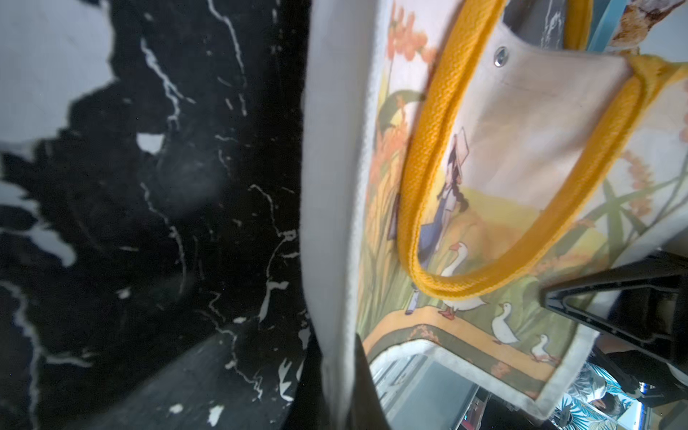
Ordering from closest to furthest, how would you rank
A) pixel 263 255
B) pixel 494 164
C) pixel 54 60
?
pixel 54 60, pixel 263 255, pixel 494 164

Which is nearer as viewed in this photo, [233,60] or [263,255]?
[233,60]

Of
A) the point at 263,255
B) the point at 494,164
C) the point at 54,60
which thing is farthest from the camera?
the point at 494,164

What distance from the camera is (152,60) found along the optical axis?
59 mm

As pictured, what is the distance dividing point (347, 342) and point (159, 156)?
0.240 feet

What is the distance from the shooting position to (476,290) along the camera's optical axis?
0.587 ft

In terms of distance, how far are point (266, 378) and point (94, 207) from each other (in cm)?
10.2

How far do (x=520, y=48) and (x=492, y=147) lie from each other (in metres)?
0.056

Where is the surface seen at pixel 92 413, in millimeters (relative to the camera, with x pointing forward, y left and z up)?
(74, 78, -58)

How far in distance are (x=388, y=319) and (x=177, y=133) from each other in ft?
0.538

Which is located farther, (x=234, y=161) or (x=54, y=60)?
(x=234, y=161)

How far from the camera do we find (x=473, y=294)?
7.03 inches

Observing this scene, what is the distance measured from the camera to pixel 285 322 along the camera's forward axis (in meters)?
0.118

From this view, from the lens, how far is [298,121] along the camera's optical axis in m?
0.091

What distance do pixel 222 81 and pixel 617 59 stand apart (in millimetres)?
206

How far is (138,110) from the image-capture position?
60 millimetres

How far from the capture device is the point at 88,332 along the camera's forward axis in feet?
0.219

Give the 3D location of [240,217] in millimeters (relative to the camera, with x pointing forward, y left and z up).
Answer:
(87, 38, -1)

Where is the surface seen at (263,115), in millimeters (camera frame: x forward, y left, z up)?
(82, 28, 32)

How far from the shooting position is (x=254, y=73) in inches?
2.98

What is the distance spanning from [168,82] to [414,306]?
0.657 feet

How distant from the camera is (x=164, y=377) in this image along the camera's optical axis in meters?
0.085
